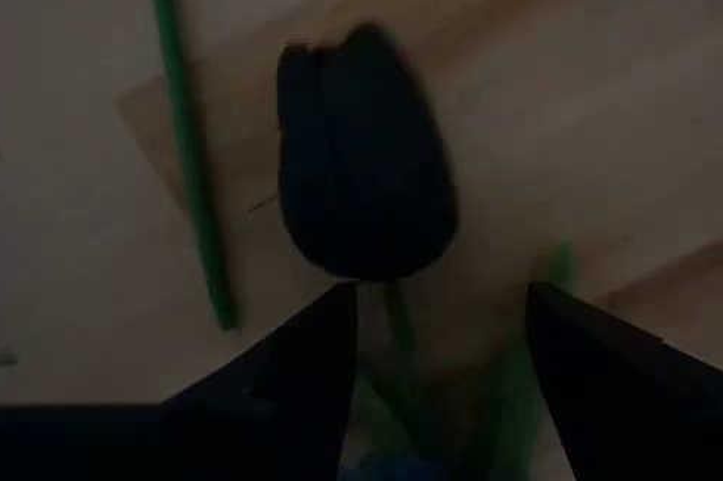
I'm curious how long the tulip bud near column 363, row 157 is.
5.5 centimeters
